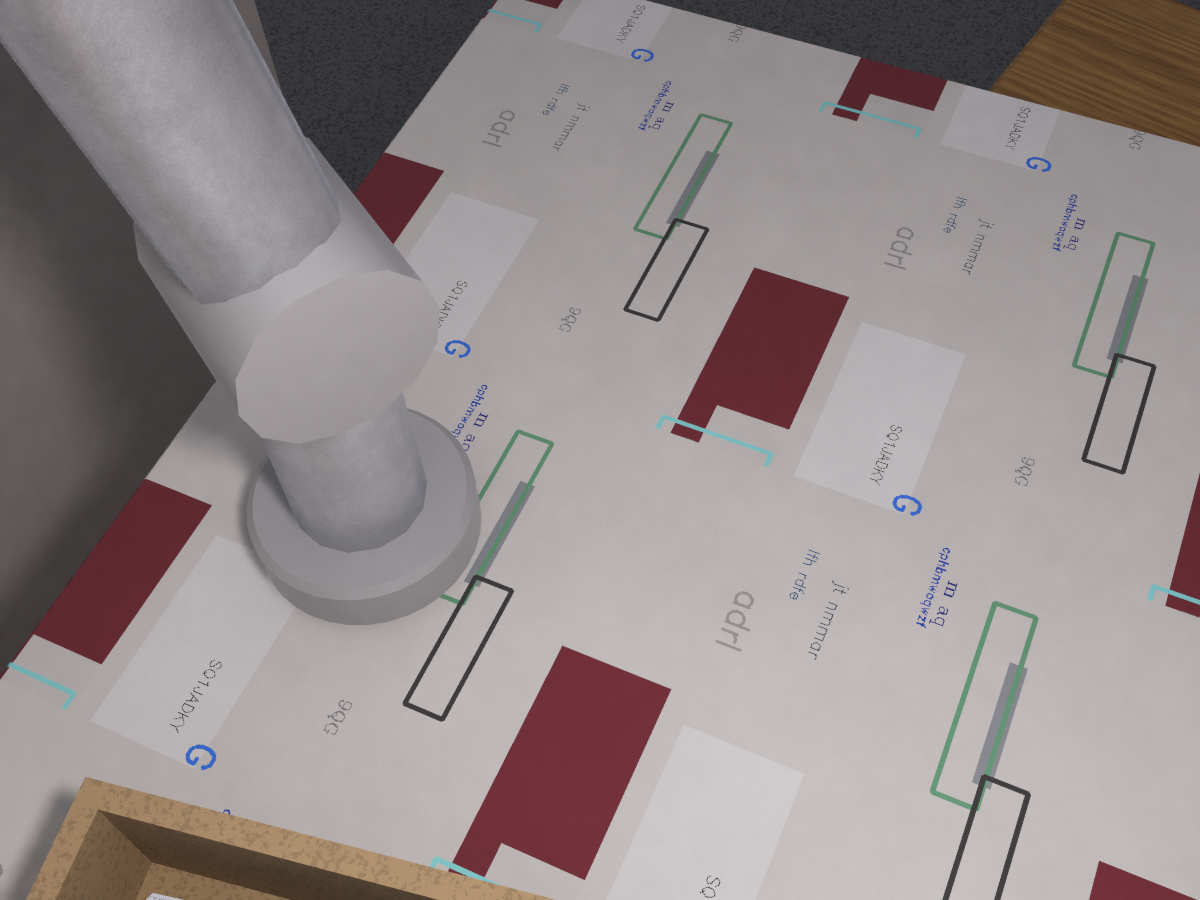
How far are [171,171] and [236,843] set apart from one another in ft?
0.888

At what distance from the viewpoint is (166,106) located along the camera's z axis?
42.5 centimetres

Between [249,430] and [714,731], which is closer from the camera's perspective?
[714,731]

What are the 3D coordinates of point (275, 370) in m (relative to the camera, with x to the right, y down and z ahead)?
(-0.121, -0.030, 0.517)

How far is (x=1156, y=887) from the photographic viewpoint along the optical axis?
0.606m

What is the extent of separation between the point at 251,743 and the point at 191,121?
33.3 centimetres

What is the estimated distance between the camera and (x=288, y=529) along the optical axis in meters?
0.682

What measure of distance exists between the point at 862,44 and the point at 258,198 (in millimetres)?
1669

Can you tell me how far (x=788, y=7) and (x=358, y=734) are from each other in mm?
1634

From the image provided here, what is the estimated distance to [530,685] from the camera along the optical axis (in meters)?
0.670

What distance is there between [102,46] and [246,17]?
2.571 ft

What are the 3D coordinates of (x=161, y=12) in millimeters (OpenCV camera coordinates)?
(-127, -127, 403)

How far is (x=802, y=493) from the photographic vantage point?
72.3 centimetres

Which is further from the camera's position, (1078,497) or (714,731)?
(1078,497)

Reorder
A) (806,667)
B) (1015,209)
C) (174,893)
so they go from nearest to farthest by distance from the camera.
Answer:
(174,893) → (806,667) → (1015,209)

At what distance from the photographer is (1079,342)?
0.770 meters

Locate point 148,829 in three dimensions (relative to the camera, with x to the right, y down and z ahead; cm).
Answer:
(-18.6, 15.7, 57.2)

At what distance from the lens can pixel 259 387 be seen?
51.9cm

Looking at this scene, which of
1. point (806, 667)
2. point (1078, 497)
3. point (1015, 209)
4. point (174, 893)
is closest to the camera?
point (174, 893)

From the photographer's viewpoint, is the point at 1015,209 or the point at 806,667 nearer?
the point at 806,667

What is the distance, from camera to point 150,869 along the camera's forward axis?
2.049ft

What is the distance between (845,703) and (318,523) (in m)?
0.264

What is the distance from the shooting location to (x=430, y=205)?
0.845 m
